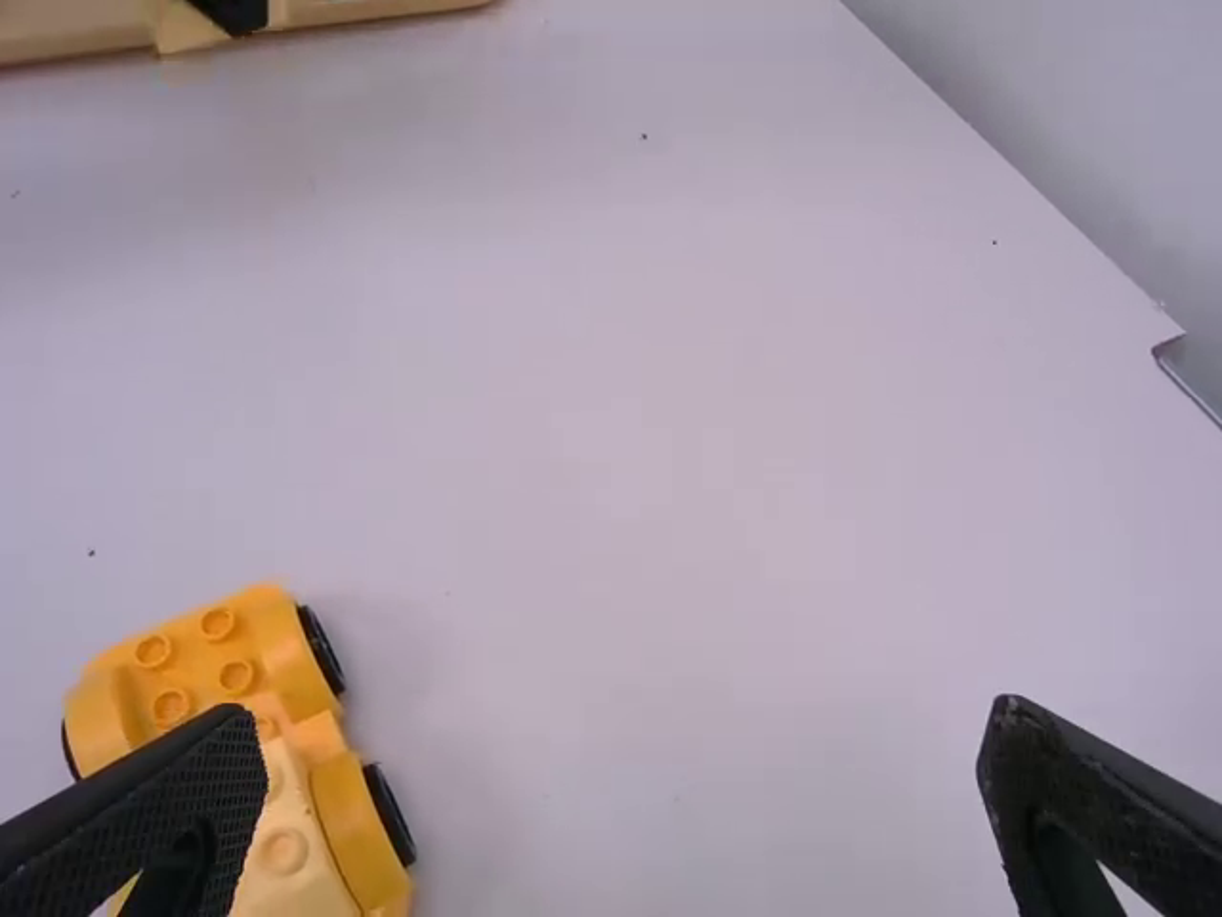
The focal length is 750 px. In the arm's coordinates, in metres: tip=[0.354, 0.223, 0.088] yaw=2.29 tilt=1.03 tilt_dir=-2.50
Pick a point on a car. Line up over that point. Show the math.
Car: at (207, 669)
Spot straight below the gripper: (559, 850)
Gap right in the picture ≈ -0.094 m
Gap up in the picture ≈ 0.038 m
Picture right, in the arm's axes = (cos(yaw), sin(yaw)) = (cos(2.29), sin(2.29)) = (-0.659, 0.752)
Picture up, in the arm's axes = (-sin(yaw), cos(yaw)) = (-0.752, -0.659)
Move = gap right × picture right + gap up × picture up = -0.094 × (-0.659, 0.752) + 0.038 × (-0.752, -0.659) = (0.033, -0.096) m
Goal = tip + move = (0.354, 0.223) + (0.033, -0.096) = (0.387, 0.127) m
Length of the move = √(0.033² + (-0.096)²) = 0.102 m
Already lined up (within 0.02 m)? 0.102 ≥ 0.02, so no
